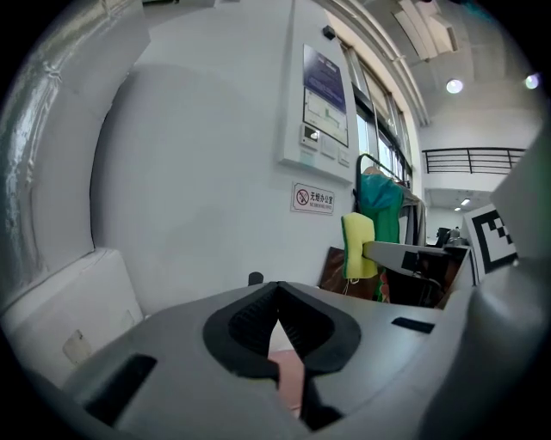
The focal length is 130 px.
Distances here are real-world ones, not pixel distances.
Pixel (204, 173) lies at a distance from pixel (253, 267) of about 36.0 centimeters.
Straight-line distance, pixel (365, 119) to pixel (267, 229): 211.1 centimeters.
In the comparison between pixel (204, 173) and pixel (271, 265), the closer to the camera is pixel (204, 173).
